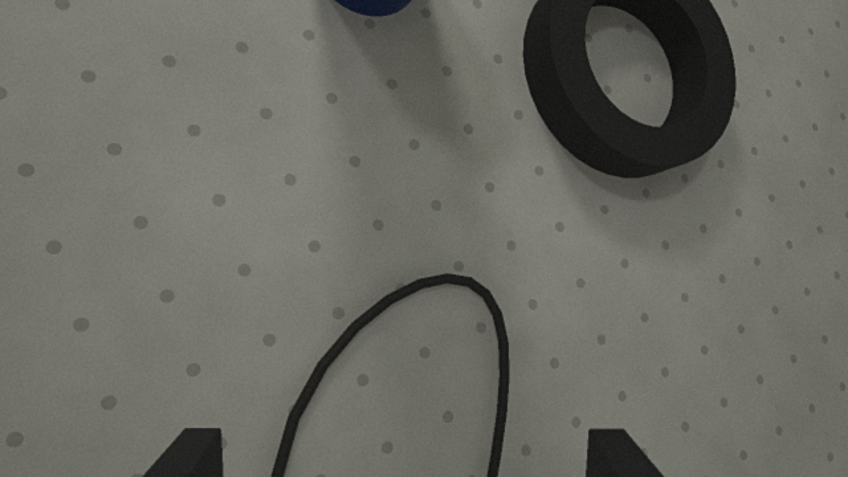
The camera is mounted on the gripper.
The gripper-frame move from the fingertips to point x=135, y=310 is 0.10 metres to the left, 0.02 metres up and 0.08 metres forward.
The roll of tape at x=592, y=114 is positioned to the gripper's right.
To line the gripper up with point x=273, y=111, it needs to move 0.06 metres to the left.
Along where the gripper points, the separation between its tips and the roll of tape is 0.14 metres.
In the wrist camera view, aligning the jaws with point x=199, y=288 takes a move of 0.08 metres to the left and 0.02 metres up.
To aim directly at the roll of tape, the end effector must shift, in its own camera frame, up.
